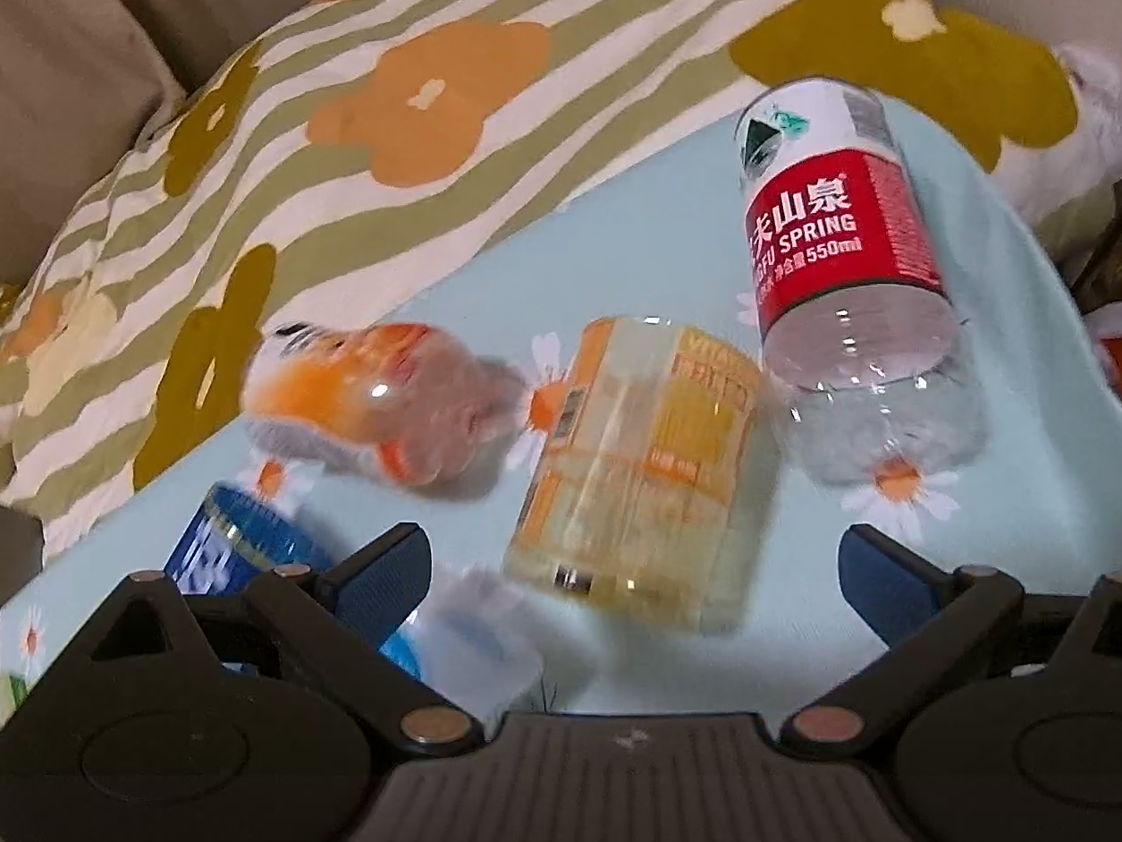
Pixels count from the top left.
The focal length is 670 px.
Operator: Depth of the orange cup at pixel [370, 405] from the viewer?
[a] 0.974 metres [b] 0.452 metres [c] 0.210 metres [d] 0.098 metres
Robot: [c]
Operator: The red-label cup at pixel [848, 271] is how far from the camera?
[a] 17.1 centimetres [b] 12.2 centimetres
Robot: [a]
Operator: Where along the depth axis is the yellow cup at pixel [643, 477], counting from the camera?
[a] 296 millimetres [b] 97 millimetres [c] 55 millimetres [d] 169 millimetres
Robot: [d]
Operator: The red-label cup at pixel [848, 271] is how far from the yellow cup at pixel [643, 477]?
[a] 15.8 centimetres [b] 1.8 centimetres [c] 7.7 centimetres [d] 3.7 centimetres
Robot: [c]
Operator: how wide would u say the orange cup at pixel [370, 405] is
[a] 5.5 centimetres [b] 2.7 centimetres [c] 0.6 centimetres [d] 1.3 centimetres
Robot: [a]
